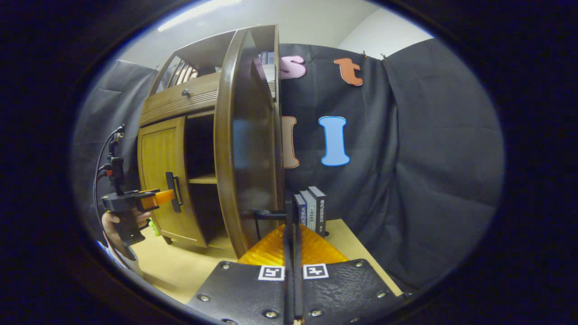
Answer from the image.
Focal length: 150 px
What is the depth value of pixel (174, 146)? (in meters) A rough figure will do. about 0.35m
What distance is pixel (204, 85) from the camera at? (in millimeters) about 330mm
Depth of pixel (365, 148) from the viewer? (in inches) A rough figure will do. about 31in
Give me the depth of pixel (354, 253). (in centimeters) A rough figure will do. about 46cm
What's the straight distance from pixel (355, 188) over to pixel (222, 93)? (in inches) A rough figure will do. about 35in
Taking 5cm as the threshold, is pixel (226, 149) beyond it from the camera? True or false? true
